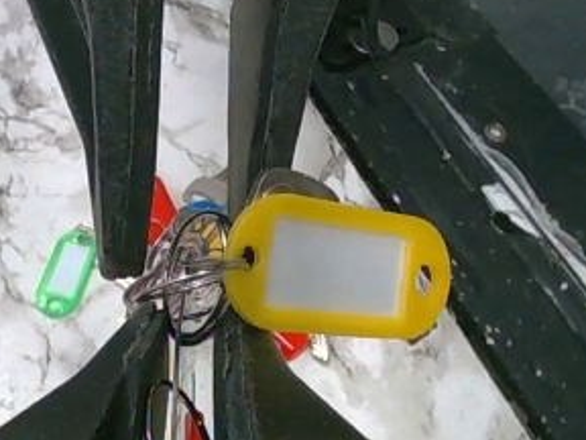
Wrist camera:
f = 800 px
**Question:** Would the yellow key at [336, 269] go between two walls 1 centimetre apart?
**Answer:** No

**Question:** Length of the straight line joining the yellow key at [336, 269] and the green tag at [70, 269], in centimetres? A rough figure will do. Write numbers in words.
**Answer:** Twenty-nine centimetres

